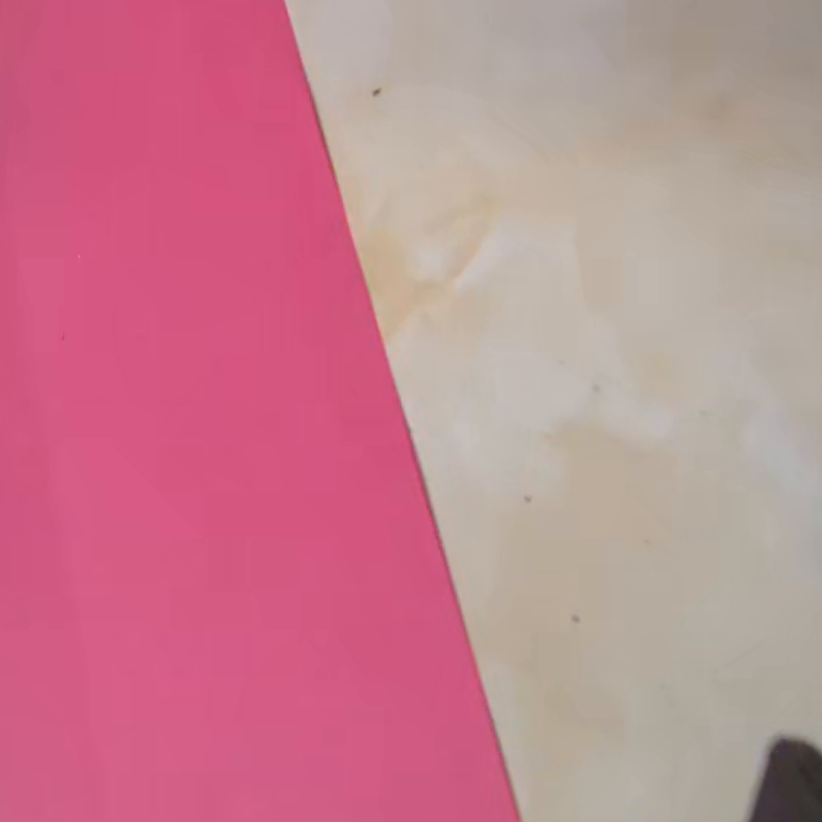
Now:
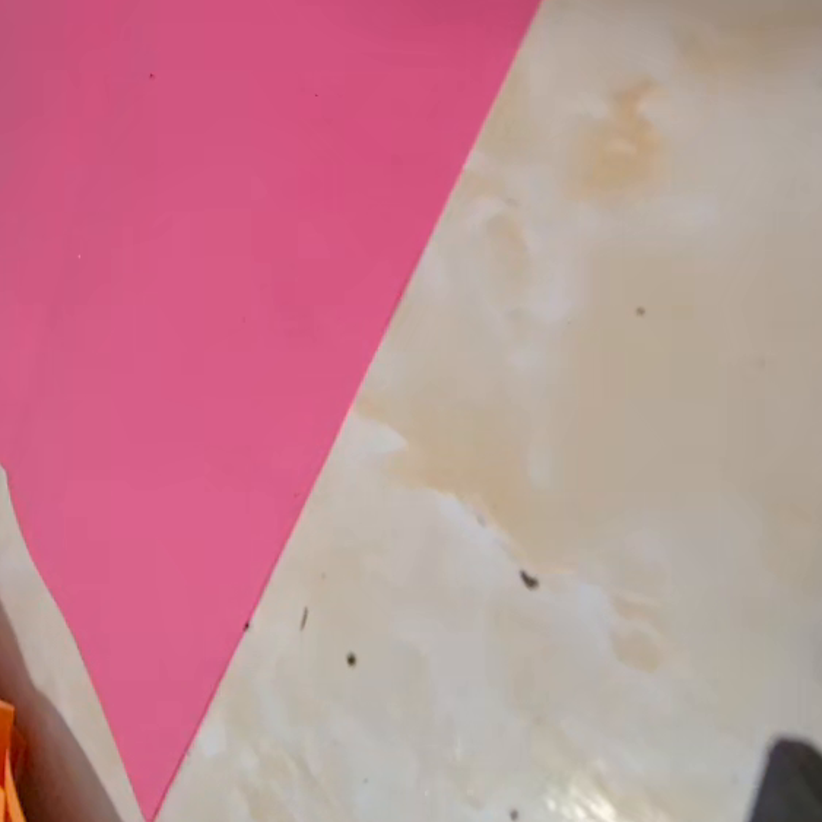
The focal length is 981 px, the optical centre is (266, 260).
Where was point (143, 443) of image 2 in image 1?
out of view
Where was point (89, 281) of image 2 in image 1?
out of view
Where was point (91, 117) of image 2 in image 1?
out of view
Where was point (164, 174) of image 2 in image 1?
out of view
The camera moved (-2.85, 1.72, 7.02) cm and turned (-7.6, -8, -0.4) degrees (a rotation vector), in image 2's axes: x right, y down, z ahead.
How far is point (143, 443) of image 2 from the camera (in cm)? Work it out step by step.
Match in image 1: out of view, so can't triangulate
Estimated depth ~ 22.4 cm
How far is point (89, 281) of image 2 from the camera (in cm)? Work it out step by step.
Match in image 1: out of view, so can't triangulate
Estimated depth ~ 24.4 cm
